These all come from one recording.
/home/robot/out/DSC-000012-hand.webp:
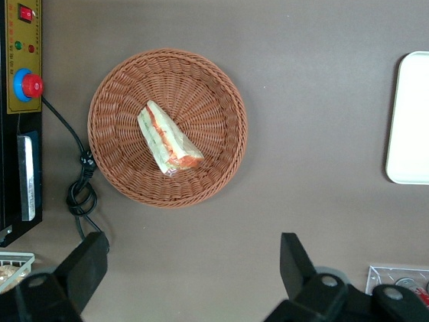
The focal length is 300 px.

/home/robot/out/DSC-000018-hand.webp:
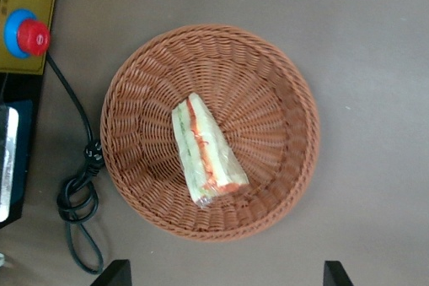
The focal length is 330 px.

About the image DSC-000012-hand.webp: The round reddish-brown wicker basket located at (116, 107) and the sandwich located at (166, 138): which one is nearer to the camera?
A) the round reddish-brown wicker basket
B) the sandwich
B)
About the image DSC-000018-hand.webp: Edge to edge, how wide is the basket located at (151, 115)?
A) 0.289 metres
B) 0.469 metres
A)
